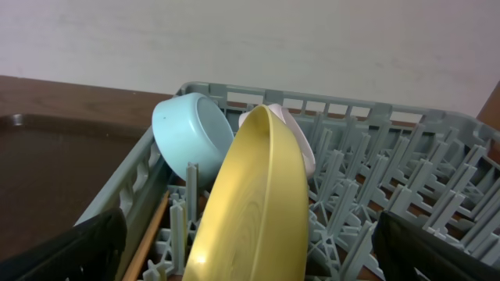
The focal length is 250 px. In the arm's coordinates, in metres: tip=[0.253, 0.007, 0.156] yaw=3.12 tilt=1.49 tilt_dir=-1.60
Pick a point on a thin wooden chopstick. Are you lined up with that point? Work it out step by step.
Thin wooden chopstick: at (150, 232)
Going straight down, the gripper lands: below the picture
Error right in the picture ≈ -0.090 m
Error up in the picture ≈ 0.110 m
Picture right, in the arm's axes = (cos(yaw), sin(yaw)) = (cos(3.12), sin(3.12)) = (-1.000, 0.022)
Picture up, in the arm's axes = (-sin(yaw), cos(yaw)) = (-0.022, -1.000)
Move = error right × picture right + error up × picture up = -0.090 × (-1.000, 0.022) + 0.110 × (-0.022, -1.000) = (0.088, -0.112) m
New position = tip + move = (0.253, 0.007) + (0.088, -0.112) = (0.341, -0.105) m
Distance to move = √(0.088² + (-0.112)²) = 0.142 m
Lined up (within 0.02 m)? 0.142 ≥ 0.02, so no
